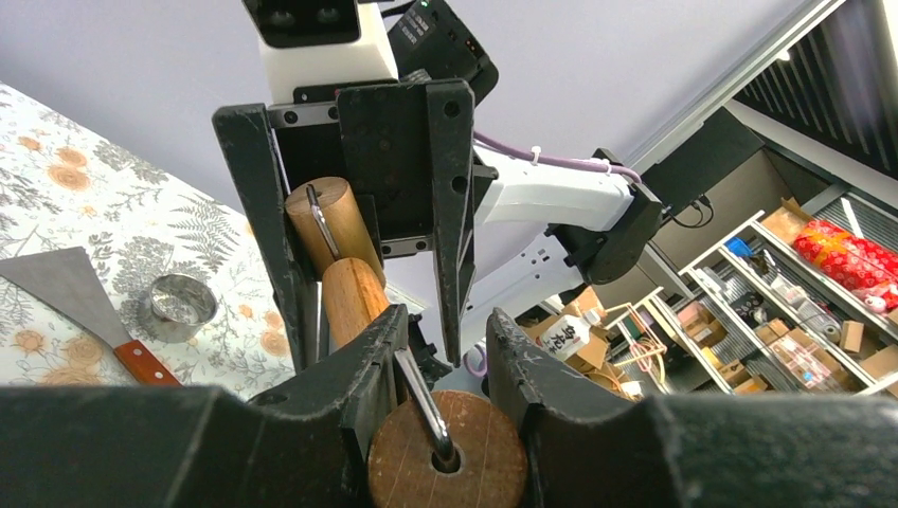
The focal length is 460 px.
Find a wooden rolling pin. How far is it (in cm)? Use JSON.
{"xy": [354, 296], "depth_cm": 17.8}
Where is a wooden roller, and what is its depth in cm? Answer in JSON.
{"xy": [338, 203], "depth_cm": 19.7}
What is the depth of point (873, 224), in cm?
347.5
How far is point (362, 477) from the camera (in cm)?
7.6
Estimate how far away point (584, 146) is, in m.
0.810
